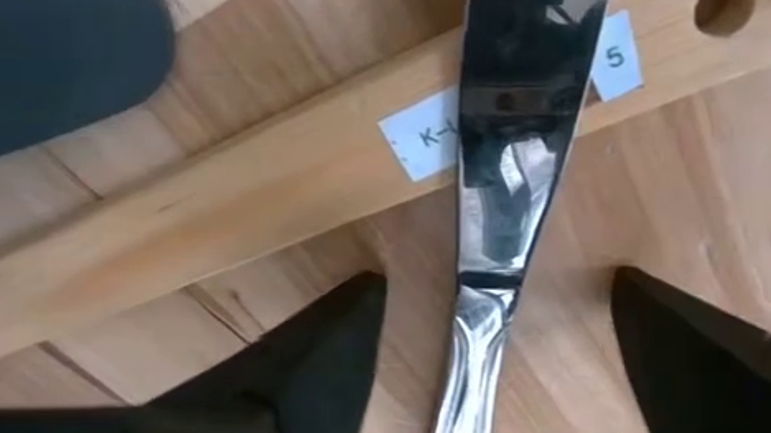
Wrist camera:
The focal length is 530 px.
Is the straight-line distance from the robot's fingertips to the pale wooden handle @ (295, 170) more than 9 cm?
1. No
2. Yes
1
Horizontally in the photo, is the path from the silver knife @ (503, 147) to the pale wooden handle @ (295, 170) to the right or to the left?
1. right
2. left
2
